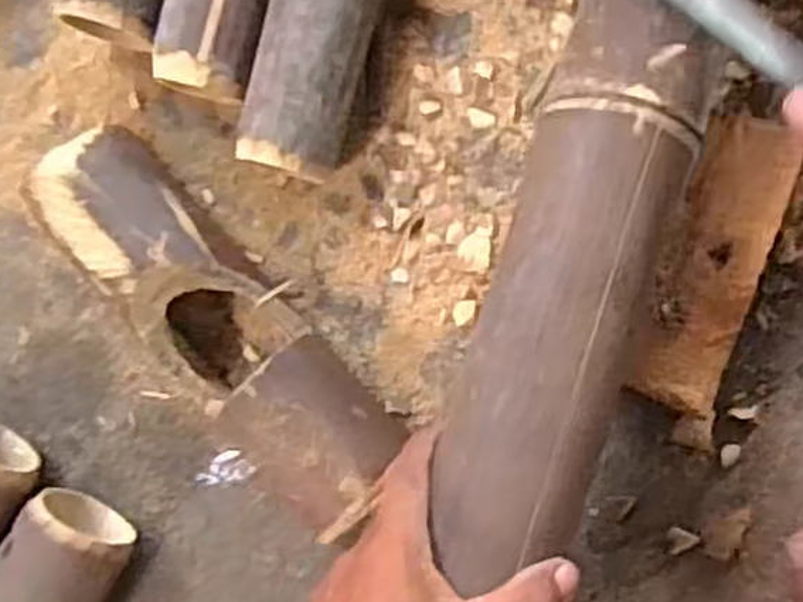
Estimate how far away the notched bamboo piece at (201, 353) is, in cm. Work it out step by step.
Endpoints: (53, 148), (367, 503)
Real size ~ 28.8 cm
Apparent size = sqrt((367 - 53)**2 + (503 - 148)**2) = 474 px
Focal length ~ 1000 px
Depth = focal length * real size / apparent size = 1000 * 28.8 / 474 = 60.8 cm
